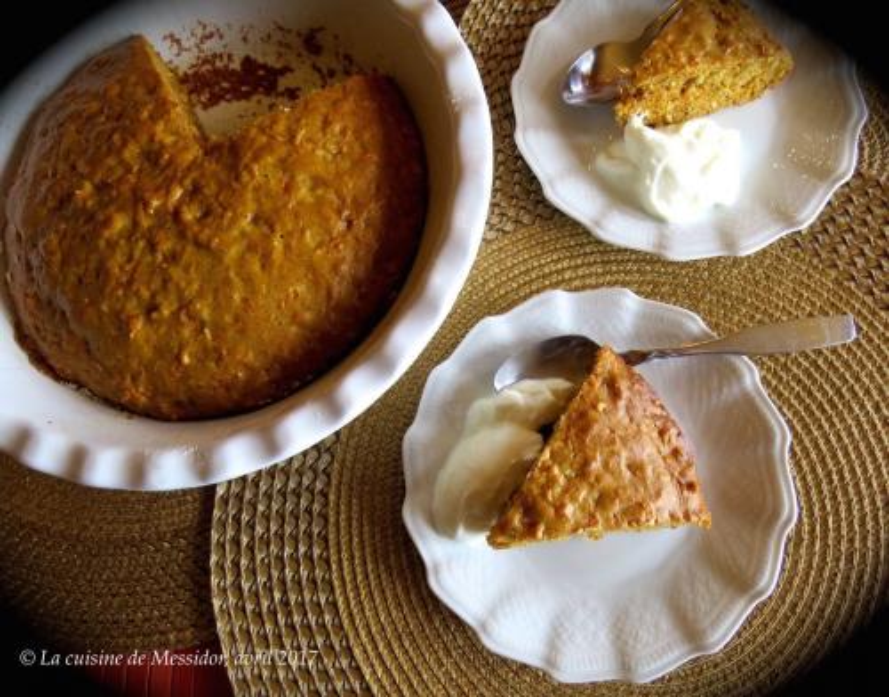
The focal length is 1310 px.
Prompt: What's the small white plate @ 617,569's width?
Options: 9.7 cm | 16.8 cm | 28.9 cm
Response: 16.8 cm

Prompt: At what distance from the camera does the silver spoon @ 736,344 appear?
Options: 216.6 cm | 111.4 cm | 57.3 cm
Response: 57.3 cm

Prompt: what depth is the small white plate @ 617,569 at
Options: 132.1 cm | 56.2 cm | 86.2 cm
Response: 56.2 cm

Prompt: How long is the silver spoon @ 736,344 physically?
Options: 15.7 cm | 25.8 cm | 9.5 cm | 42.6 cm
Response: 15.7 cm

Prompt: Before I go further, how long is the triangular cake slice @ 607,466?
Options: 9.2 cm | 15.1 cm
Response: 9.2 cm

